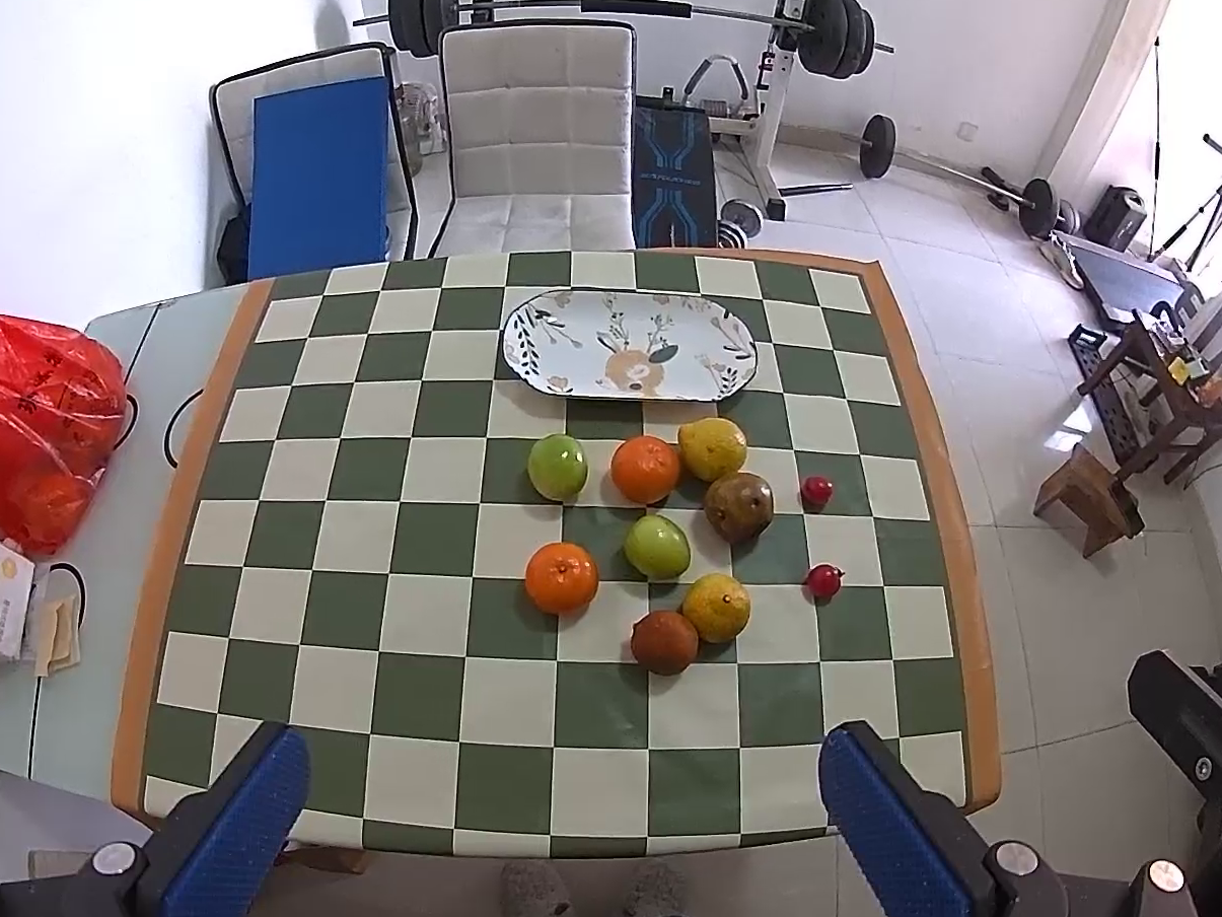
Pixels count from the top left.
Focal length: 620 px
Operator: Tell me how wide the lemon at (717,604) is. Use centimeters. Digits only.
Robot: 5.8
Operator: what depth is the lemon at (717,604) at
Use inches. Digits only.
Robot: 20.0
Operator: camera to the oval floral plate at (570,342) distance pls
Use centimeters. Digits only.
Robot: 66.4
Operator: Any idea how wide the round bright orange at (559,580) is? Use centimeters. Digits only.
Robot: 6.2
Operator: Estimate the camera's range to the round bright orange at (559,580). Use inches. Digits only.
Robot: 20.6
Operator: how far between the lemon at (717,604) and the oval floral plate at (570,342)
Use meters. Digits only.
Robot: 0.337
